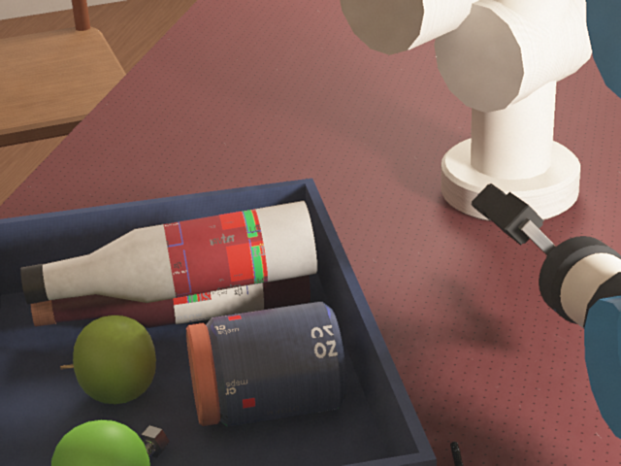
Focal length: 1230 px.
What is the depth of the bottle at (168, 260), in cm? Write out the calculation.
Real span ≈ 23.1 cm
Edges: (22, 286), (313, 236)
Span in the image = √((313 − 22)² + (286 − 236)²) = 295 px
Depth = focal length × real span ÷ span in the image = 1230 × 23.1 ÷ 295 = 96.3 cm
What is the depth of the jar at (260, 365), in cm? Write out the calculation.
Real span ≈ 11.2 cm
Edges: (191, 376), (343, 353)
Span in the image = √((343 − 191)² + (376 − 353)²) = 154 px
Depth = focal length × real span ÷ span in the image = 1230 × 11.2 ÷ 154 = 89.5 cm
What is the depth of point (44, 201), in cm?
126.6
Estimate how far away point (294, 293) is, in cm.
103.9
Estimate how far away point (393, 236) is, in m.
1.173
